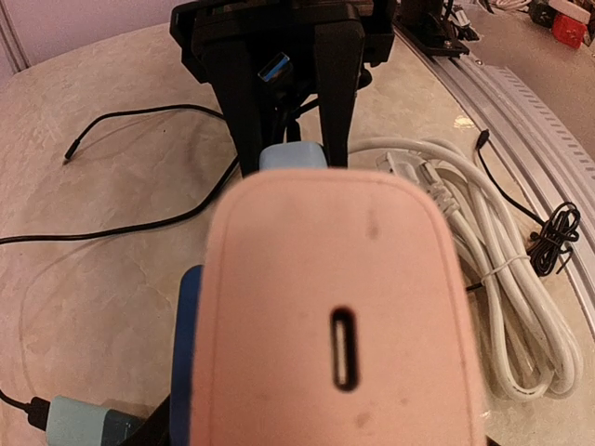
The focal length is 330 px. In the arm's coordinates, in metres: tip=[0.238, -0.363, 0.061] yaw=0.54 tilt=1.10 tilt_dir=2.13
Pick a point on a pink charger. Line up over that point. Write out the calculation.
Pink charger: pixel (336, 334)
Spot straight below the gripper: (302, 385)
Error right in the image ≈ 0.007 m
Error up in the image ≈ -0.002 m
Image right, in the arm's axes = (cos(yaw), sin(yaw)) = (cos(0.54), sin(0.54)) = (0.858, 0.514)
Image up, in the arm's axes = (-sin(yaw), cos(yaw)) = (-0.514, 0.858)
Move = error right · image right + error up · image up = 0.007 · (0.858, 0.514) + (-0.002) · (-0.514, 0.858) = (0.007, 0.002) m
New position = tip + move = (0.238, -0.363) + (0.007, 0.002) = (0.245, -0.361) m
Distance to move = √(0.007² + 0.002²) = 0.007 m
Lined up before moving (within 0.02 m)? 0.007 < 0.02, so yes
